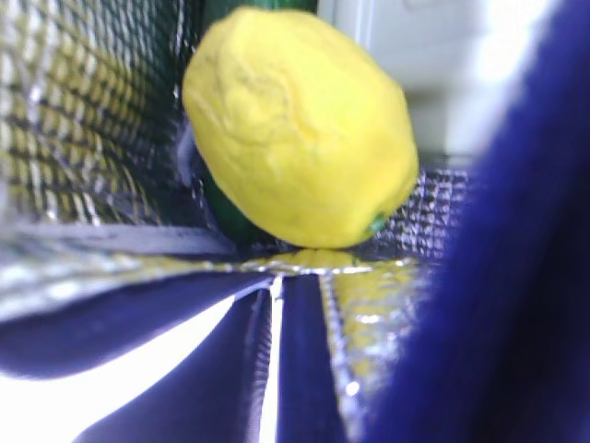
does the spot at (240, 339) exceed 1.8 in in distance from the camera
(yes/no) yes
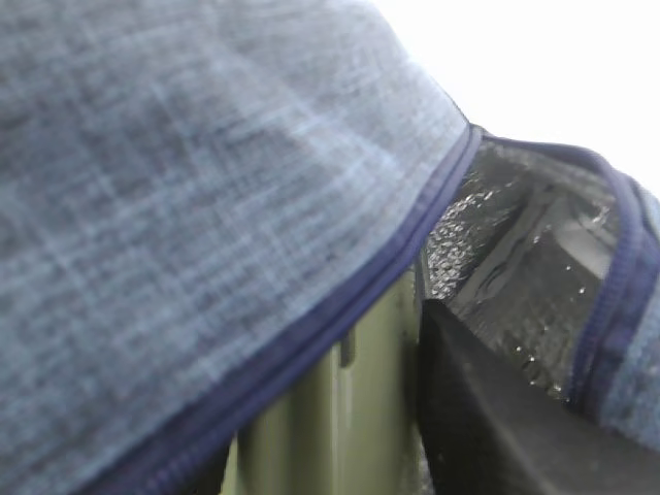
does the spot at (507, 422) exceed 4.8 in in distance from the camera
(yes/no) no
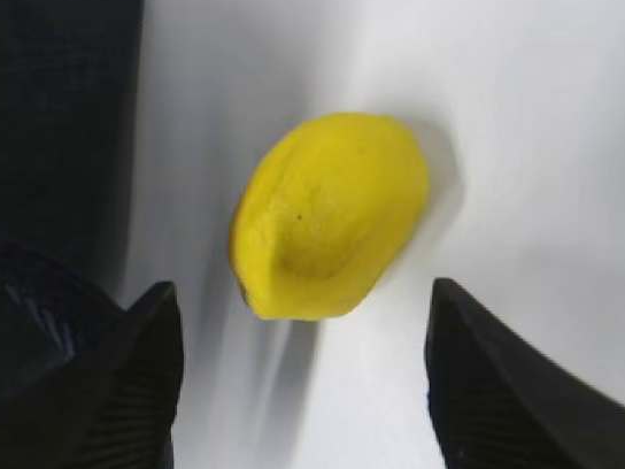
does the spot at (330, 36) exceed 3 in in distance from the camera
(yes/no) yes
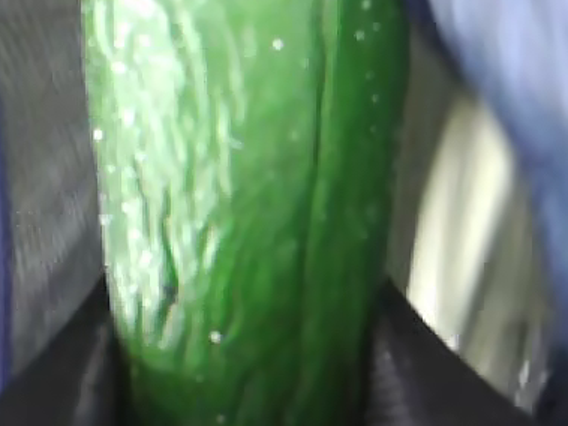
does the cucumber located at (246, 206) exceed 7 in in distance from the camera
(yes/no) no
